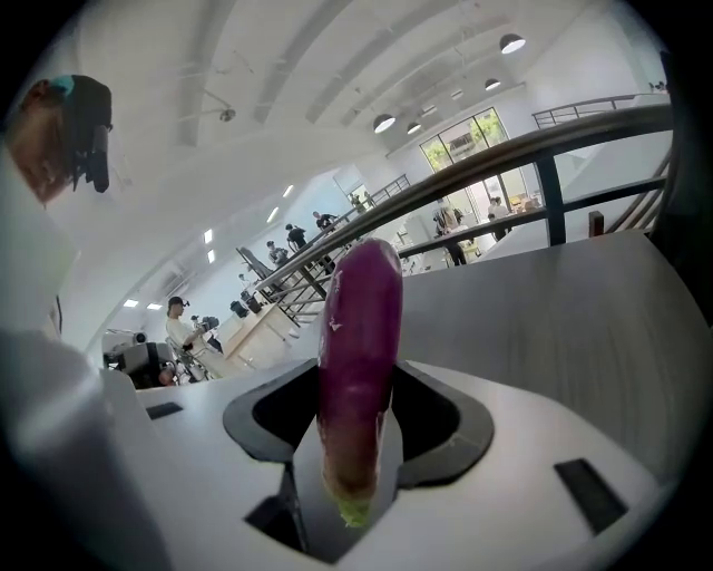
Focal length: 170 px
How much is the distance from the purple eggplant near x=360, y=358 to the spot at x=489, y=347 in m?
0.31 m
Depth reading at the purple eggplant near x=360, y=358 in m?
0.08 m
What's the distance from my viewpoint to the spot at x=211, y=191 in m?
1.96 m
Using depth, how far is the spot at x=414, y=226 from the spot at x=276, y=325 in m?
5.65 m
does the spot at x=241, y=355 sit closer to the lens than the spot at x=414, y=226 does
True or false?
True
If you measured from the camera, would the spot at x=489, y=347 or the spot at x=302, y=144 be closer?
The spot at x=489, y=347
does the camera sit more than 4 m from the spot at x=276, y=325
True or false?
False
distance camera the spot at x=261, y=165
(in m)
2.50 m
